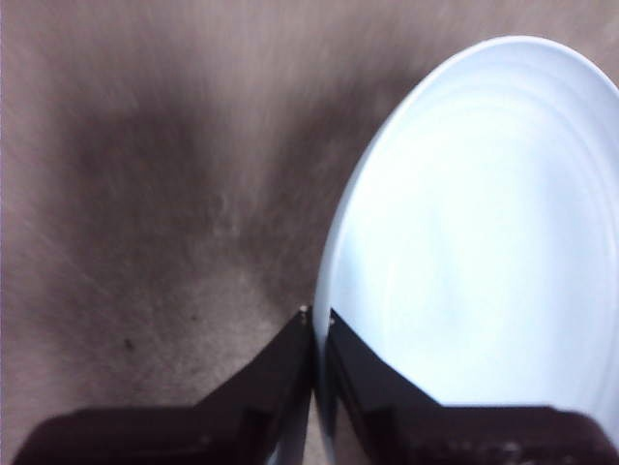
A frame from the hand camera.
Which object, the spot at pixel <571, 232> or the spot at pixel <412, 323>, has more distance to the camera?
[A] the spot at pixel <571, 232> [B] the spot at pixel <412, 323>
=> A
Where along the depth axis is the spot at pixel <308, 373>, counting from the camera?
[A] 9 inches [B] 4 inches
=> B
Estimate the camera's range to the plate at <484, 232>.
[A] 7 inches [B] 13 inches
=> A
How far would I have to move to get from the spot at pixel <489, 96> to the plate at <484, 232> in a straight line?
[A] 2 inches [B] 3 inches
=> A
whether the spot at pixel <489, 96> is farther from the viewer than the spot at pixel <334, 203>
[A] No [B] Yes
=> A
The spot at pixel <312, 139>: more than 6 inches from the lens or not?
[A] Yes [B] No
=> A
